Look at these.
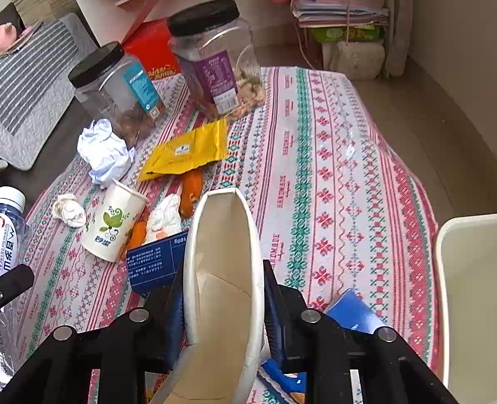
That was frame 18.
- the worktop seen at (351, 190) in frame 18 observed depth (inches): 10.5
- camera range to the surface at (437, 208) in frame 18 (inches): 19.5
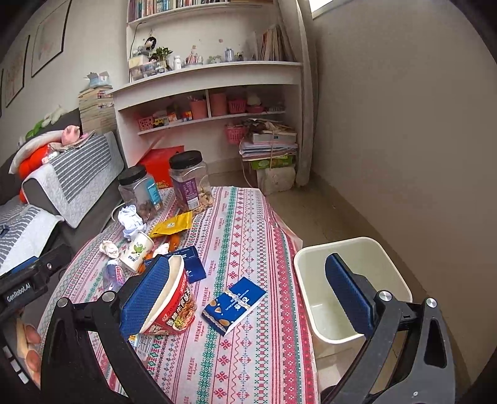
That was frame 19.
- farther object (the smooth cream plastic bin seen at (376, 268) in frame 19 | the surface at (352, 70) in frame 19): surface at (352, 70) in frame 19
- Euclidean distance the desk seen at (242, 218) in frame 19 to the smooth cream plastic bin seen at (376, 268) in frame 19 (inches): 14.5
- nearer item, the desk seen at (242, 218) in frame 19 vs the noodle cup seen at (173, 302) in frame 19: noodle cup
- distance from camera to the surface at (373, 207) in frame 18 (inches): 9.8
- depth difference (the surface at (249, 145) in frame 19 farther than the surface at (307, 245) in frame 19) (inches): 9.9
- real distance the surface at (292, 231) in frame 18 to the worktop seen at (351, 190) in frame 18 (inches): 3.2
